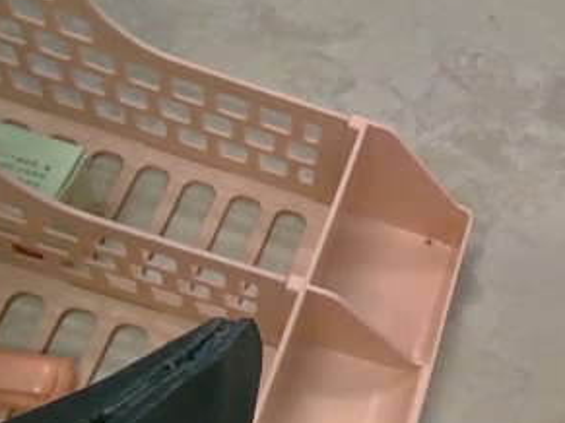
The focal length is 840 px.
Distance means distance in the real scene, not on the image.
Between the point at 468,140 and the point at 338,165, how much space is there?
105mm

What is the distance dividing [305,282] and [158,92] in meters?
0.126

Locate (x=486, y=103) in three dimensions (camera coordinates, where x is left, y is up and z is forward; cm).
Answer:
(-11.9, 6.4, 48.1)

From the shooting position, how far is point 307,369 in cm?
38.4

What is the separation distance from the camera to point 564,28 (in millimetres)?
511

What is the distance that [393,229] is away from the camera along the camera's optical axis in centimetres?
43.8

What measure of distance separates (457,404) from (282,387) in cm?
8.7

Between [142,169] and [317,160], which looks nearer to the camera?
[317,160]

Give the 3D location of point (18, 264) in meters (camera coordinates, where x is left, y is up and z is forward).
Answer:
(0.114, -0.024, 0.419)

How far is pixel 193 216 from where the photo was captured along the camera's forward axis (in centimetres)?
44.2

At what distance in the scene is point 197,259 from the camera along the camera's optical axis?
341 mm

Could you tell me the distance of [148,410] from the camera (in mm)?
108

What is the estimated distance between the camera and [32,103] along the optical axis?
454 millimetres

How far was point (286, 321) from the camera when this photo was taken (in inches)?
14.26

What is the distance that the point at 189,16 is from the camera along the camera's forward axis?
0.497 m

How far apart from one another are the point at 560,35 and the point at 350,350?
0.260m

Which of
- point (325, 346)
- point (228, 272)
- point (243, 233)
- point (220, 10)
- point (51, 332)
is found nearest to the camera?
point (228, 272)

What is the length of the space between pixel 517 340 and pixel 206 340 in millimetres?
315

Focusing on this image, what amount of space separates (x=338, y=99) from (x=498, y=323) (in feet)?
0.506

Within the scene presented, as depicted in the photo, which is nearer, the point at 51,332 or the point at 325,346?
the point at 325,346

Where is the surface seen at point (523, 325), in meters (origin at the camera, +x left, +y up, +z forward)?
(-0.124, -0.059, 0.420)

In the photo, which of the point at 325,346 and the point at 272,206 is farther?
the point at 272,206

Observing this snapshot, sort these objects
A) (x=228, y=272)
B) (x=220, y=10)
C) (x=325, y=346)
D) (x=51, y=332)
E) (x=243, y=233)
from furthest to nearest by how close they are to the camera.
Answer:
(x=220, y=10), (x=243, y=233), (x=51, y=332), (x=325, y=346), (x=228, y=272)
